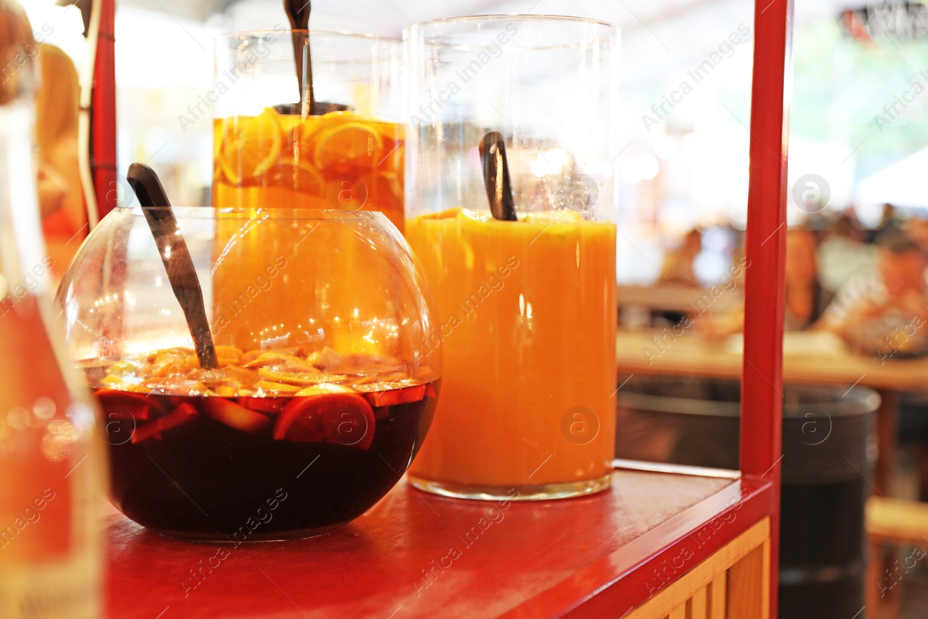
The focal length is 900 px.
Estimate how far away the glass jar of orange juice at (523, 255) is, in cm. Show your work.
Endpoints: (511, 15), (511, 498)
Actual size ≈ 34.8 cm
Size in pixels = 498 - 15 = 483 px
Distance from the camera = focal length · actual size / size in pixels = 900 · 34.8 / 483 = 64.8 cm
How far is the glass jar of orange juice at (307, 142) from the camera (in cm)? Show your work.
Endpoints: (307, 31), (307, 208)
Actual size ≈ 12.8 cm
Size in pixels = 208 - 31 = 177 px
Distance from the camera = focal length · actual size / size in pixels = 900 · 12.8 / 177 = 65.1 cm
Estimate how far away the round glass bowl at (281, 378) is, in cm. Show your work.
Endpoints: (68, 347), (441, 347)
Actual size ≈ 20.4 cm
Size in pixels = 441 - 68 = 373 px
Distance from the camera = focal length · actual size / size in pixels = 900 · 20.4 / 373 = 49.2 cm
